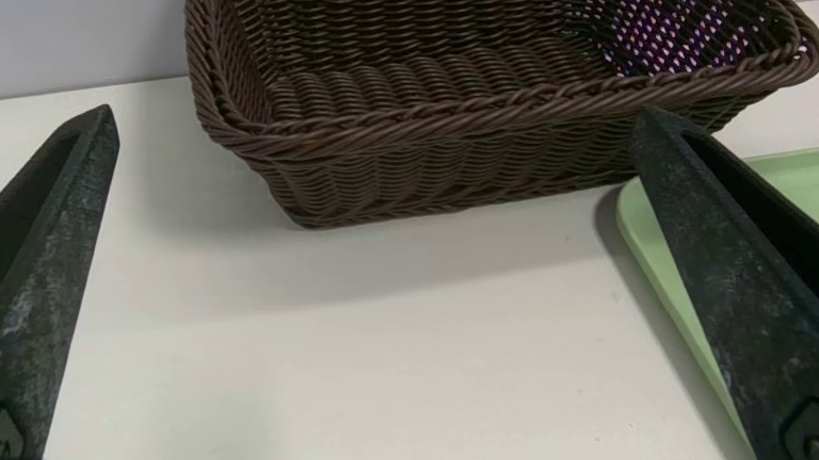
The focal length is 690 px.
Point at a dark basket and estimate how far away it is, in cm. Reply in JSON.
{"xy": [433, 46], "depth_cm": 47.6}
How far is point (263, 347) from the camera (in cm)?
32.8
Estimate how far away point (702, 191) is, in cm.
9.8
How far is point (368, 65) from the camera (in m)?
0.47
